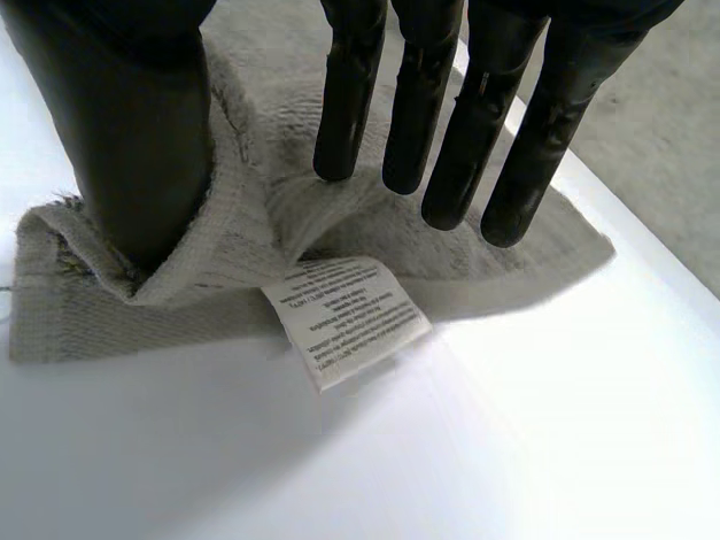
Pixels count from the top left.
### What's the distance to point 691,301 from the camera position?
Judging by eye, point 691,301 is 0.528 m from the camera.

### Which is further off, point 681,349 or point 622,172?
Ranking point 681,349 and point 622,172 by depth, the farther comes out as point 622,172.

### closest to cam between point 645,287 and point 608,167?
Of point 608,167 and point 645,287, the one nearer the lens is point 645,287.

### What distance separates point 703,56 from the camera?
The camera sees point 703,56 at a depth of 0.524 m.

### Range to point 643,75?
The camera is separated from point 643,75 by 0.560 m.

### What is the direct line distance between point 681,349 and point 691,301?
The distance from point 681,349 to point 691,301 is 0.099 m.

